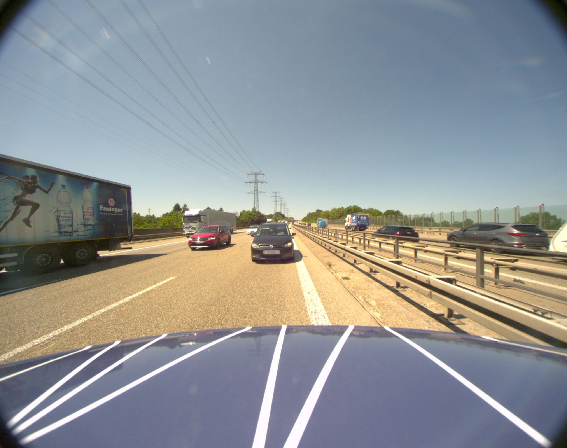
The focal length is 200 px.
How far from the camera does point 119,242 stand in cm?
1096

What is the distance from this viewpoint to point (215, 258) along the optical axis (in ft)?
33.3

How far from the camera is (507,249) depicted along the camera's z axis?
10.1m

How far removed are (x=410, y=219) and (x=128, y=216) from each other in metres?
43.2

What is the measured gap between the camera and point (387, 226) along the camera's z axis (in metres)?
47.7

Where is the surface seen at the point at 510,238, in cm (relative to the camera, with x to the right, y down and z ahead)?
(1135, 61, 1002)

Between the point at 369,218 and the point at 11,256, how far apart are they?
43287 millimetres

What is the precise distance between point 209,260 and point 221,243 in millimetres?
4351

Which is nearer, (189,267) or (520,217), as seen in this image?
(189,267)

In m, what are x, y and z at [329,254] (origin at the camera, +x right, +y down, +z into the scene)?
(2.26, 1.41, 10.00)

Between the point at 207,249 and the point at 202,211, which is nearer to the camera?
the point at 207,249

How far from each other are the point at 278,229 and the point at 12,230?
8.78 metres

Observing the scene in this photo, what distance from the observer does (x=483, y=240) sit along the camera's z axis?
11.3 metres

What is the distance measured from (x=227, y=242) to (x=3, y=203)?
406 inches

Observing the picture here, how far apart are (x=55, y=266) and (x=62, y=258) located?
0.54 m

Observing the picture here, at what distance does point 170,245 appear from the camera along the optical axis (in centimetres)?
1776

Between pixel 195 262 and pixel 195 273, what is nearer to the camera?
pixel 195 273

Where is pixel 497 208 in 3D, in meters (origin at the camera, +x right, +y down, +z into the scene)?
(24.57, -2.01, 22.92)

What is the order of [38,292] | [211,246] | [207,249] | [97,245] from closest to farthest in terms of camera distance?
[38,292] → [97,245] → [211,246] → [207,249]

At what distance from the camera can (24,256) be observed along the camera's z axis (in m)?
6.53

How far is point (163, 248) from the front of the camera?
15738 mm

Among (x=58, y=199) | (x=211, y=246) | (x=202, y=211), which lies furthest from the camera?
(x=202, y=211)

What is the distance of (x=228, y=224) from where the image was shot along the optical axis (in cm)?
3720
